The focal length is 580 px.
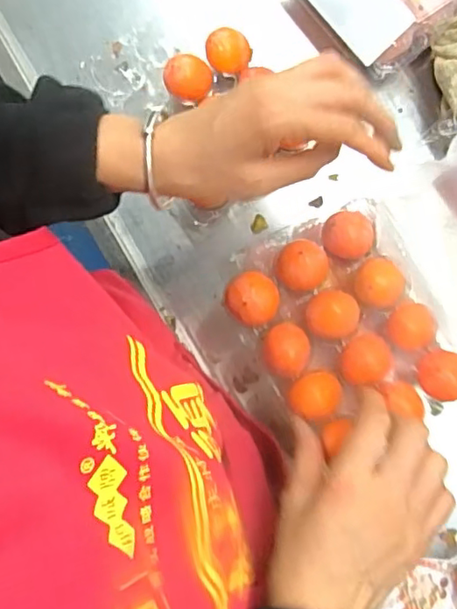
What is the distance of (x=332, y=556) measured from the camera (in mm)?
354

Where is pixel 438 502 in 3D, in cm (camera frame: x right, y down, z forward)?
(13.6, 12.7, 37.8)

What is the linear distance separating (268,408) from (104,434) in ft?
1.077

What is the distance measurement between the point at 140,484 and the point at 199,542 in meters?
0.043

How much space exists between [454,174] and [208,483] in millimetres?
279

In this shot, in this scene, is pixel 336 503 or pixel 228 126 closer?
pixel 228 126

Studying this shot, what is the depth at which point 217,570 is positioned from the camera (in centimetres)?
26.5

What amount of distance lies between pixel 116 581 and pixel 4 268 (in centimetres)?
13.0

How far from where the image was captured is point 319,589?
1.134 feet

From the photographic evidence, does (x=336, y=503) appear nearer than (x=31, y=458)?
No

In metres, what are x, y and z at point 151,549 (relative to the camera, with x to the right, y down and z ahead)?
(-0.028, 0.091, 0.233)

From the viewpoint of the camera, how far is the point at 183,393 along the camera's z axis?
314 mm

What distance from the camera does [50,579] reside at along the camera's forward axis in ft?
0.605

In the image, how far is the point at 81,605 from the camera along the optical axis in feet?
0.628

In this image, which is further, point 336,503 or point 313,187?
point 313,187

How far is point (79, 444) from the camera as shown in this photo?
0.212m

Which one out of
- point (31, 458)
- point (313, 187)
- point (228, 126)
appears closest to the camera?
point (31, 458)

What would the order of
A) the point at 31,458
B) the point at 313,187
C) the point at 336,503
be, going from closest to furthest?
1. the point at 31,458
2. the point at 336,503
3. the point at 313,187

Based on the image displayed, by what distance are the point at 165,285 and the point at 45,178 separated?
9.03 inches

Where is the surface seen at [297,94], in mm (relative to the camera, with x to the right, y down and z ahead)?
(41, -124, 332)

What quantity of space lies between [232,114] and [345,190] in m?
0.247

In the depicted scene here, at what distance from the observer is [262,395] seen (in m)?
0.540

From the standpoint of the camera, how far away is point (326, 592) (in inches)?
13.58
